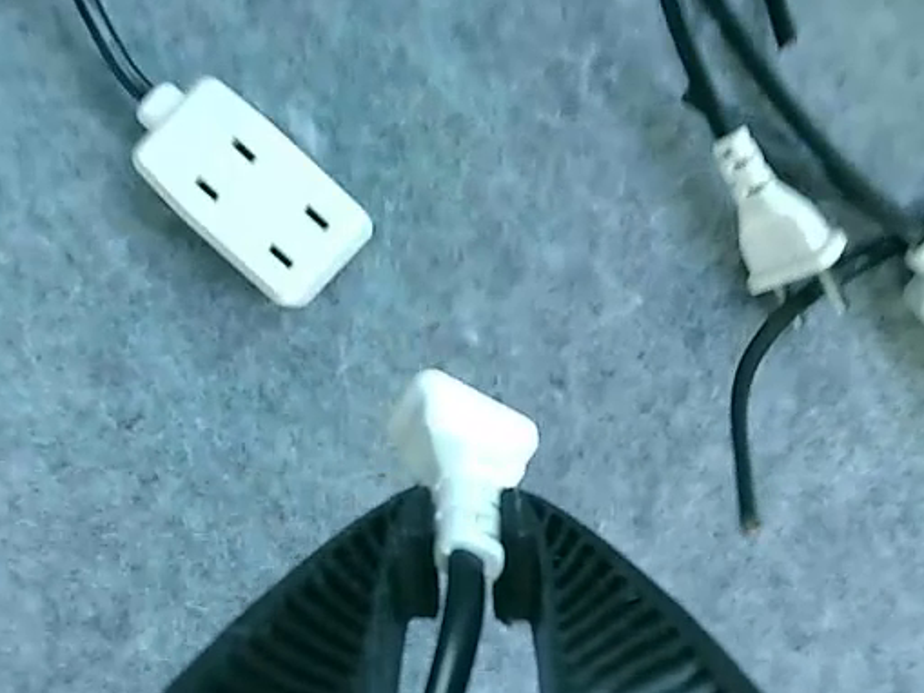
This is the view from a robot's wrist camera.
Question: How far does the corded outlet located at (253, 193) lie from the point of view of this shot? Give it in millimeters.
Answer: approx. 184 millimeters

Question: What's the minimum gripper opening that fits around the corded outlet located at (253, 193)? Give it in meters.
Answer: approx. 0.029 meters

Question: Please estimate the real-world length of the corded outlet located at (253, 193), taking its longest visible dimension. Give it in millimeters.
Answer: approx. 58 millimeters

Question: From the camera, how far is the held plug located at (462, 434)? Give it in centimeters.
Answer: approx. 12.9 centimeters

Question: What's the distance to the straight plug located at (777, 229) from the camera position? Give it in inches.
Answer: approx. 7.9 inches

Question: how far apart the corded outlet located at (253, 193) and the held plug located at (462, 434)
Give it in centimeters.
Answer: approx. 8.9 centimeters

